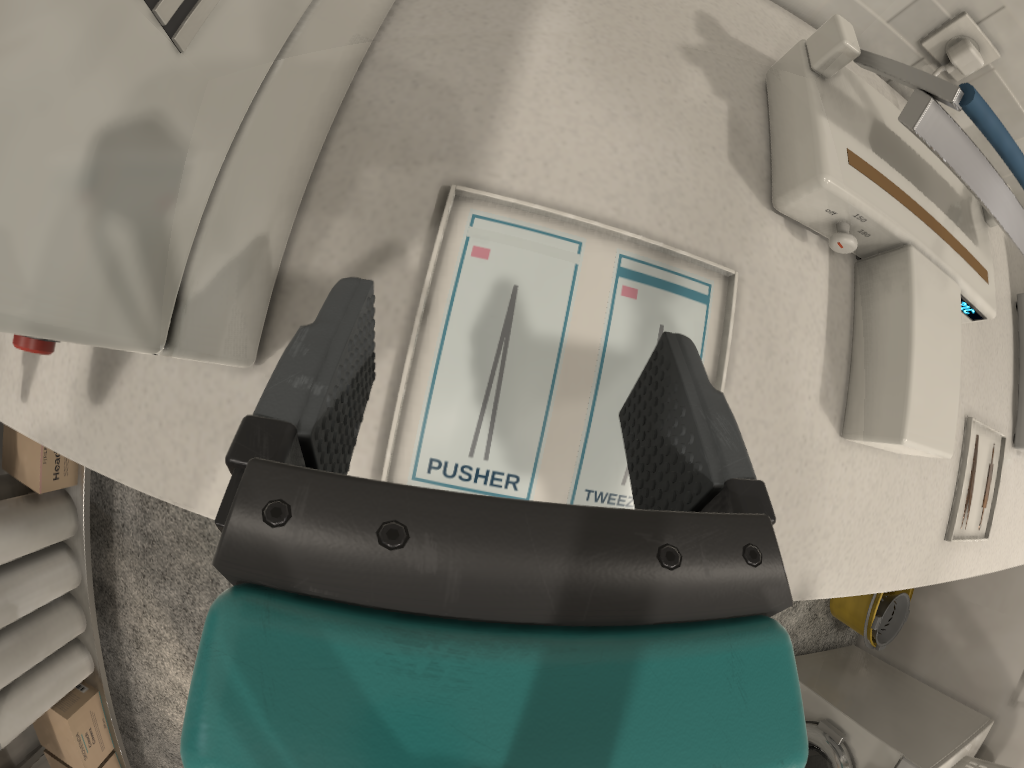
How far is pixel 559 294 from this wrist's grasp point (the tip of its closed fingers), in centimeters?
14.5

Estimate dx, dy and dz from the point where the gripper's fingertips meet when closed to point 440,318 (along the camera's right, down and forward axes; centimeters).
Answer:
(-4.1, -2.9, 12.6)

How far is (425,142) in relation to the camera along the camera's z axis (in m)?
0.261

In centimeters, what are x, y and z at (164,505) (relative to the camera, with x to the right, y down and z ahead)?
(-103.8, 36.3, 102.6)

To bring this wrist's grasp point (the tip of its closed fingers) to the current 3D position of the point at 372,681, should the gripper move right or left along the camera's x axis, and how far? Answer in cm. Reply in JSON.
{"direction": "left", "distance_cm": 1.7}

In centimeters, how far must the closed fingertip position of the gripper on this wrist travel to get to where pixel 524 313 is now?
13.3

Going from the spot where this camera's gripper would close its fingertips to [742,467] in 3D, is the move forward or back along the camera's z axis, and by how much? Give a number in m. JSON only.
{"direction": "back", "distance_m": 0.040}

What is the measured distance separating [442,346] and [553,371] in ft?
0.219

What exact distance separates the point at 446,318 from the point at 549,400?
7.7cm

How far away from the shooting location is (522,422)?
26.0 centimetres

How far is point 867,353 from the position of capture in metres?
0.285

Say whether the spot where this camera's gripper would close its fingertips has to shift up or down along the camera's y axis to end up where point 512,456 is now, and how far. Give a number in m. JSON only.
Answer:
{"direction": "down", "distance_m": 0.051}

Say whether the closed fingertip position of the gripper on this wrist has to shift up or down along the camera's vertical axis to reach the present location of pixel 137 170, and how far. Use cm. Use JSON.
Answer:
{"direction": "up", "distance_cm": 5.9}

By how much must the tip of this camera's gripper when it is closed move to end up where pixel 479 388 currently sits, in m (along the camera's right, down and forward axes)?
(-0.018, 0.011, 0.124)

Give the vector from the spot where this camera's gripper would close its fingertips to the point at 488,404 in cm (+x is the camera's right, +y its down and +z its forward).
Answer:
(-1.3, 2.0, 12.4)

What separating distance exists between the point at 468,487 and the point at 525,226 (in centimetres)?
16.1

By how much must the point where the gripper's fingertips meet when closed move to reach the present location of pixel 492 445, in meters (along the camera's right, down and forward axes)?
(-0.011, 0.044, 0.126)

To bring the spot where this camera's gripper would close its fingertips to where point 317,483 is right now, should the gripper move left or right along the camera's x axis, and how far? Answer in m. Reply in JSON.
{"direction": "left", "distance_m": 0.029}

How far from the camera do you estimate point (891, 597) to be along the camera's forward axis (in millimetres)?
1103

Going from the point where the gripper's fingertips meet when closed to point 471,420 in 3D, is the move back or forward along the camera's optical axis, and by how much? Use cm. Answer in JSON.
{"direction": "forward", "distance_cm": 12.4}
